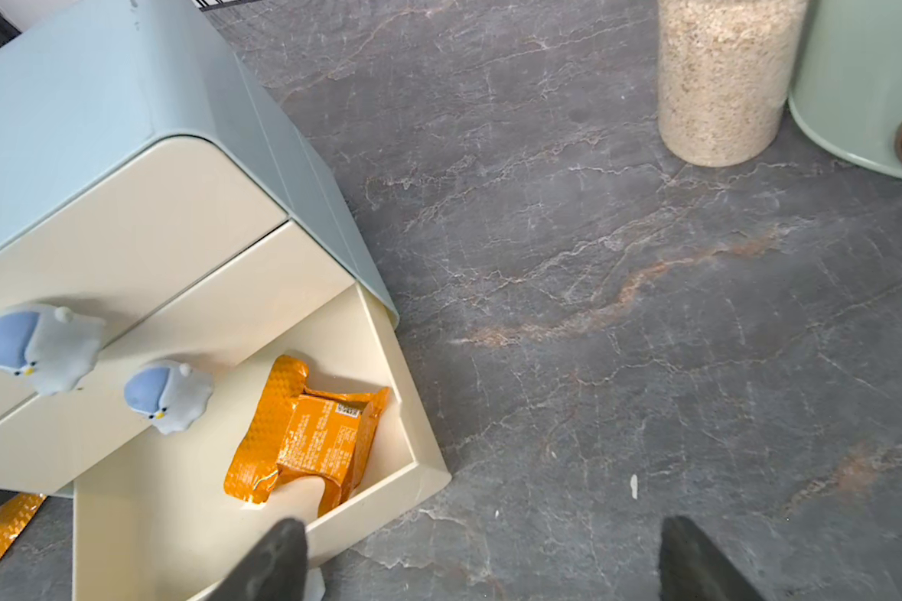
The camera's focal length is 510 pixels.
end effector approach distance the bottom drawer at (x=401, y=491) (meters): 0.088
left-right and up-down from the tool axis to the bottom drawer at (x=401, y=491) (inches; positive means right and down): [-1.4, 3.8]
